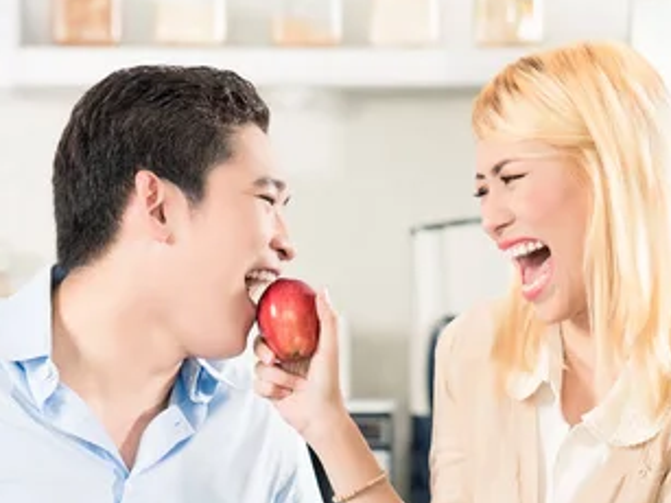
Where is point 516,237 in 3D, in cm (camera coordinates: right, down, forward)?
(17, -1, 171)

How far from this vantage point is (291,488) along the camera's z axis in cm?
186

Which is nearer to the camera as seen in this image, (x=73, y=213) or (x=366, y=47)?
(x=73, y=213)

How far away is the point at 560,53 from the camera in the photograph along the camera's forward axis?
1692 mm

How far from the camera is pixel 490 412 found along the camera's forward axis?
175 cm

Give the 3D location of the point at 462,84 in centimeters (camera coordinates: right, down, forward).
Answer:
(25, -33, 373)

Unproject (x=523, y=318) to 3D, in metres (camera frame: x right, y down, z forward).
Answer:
(0.18, 0.06, 1.80)

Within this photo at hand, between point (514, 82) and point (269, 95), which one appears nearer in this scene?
point (514, 82)

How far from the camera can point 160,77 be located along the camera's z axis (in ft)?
6.08

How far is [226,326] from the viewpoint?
5.98ft

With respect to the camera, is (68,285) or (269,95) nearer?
(68,285)

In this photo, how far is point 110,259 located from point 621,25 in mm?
2142

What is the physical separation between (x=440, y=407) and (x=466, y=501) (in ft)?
0.34

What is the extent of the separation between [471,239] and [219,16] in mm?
678

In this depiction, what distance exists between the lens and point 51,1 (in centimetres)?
382

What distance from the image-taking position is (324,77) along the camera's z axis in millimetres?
3735

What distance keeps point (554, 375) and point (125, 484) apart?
0.41 metres

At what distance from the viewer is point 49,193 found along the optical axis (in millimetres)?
4033

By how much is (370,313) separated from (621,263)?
239 centimetres

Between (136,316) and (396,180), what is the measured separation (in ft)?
7.53

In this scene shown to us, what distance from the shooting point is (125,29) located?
3883mm
